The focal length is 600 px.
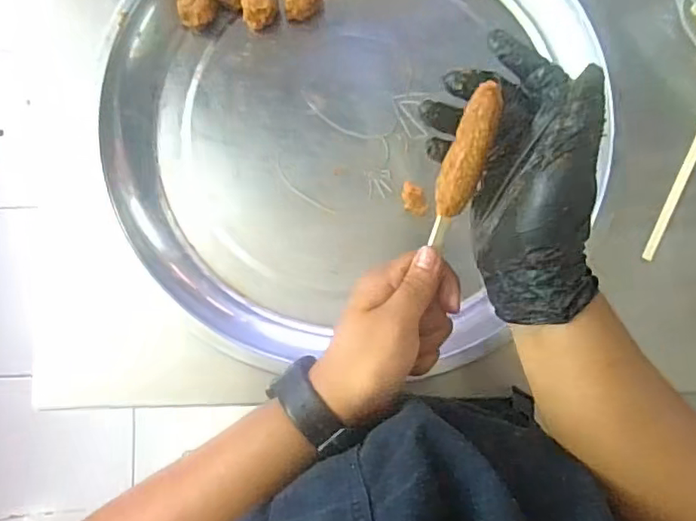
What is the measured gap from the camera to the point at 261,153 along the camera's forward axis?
0.591m

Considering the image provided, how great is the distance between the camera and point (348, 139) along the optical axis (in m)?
0.596

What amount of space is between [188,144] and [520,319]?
0.373 m

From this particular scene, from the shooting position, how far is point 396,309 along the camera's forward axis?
1.167 ft

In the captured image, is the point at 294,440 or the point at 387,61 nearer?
the point at 294,440

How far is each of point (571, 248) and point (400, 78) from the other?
33.0 centimetres

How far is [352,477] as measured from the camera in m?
0.316

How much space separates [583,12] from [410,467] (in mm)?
483

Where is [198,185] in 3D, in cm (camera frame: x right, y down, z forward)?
(-14.1, -7.0, 57.9)

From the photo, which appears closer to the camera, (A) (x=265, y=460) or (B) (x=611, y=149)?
(A) (x=265, y=460)

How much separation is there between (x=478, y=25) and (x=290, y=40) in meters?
0.188

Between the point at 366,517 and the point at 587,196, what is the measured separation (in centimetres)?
21.1

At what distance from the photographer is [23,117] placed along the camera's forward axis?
1.574 meters

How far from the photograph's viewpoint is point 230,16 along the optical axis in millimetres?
613

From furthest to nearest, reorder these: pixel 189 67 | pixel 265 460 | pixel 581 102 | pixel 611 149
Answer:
pixel 189 67 → pixel 611 149 → pixel 265 460 → pixel 581 102

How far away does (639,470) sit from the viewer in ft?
1.076

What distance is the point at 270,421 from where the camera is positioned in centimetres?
36.1

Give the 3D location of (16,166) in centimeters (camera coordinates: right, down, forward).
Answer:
(-84.1, -23.6, 157.3)

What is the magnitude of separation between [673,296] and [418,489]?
1.277ft

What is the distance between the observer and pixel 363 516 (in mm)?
272

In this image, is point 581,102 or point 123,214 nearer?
point 581,102

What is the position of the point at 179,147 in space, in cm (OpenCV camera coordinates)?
(-15.9, -10.6, 58.2)

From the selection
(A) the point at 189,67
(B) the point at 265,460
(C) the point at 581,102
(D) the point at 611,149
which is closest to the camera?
(C) the point at 581,102
